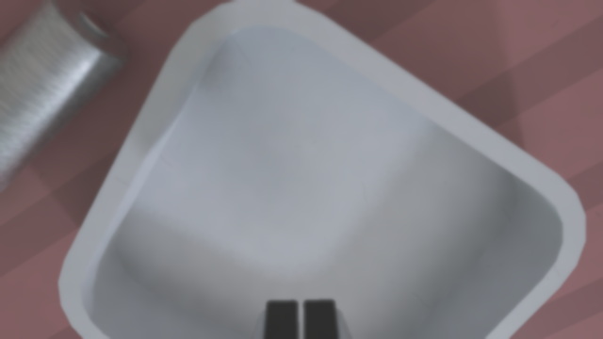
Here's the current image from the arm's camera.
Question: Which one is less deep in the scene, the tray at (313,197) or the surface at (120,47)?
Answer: The surface at (120,47)

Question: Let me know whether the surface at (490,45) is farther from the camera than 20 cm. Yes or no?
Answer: No

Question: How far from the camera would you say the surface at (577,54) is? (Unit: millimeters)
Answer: 114 mm

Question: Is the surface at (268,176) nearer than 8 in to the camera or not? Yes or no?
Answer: Yes

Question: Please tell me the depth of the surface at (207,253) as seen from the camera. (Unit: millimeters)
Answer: 131 mm

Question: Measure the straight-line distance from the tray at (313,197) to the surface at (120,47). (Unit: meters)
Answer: 0.063 m

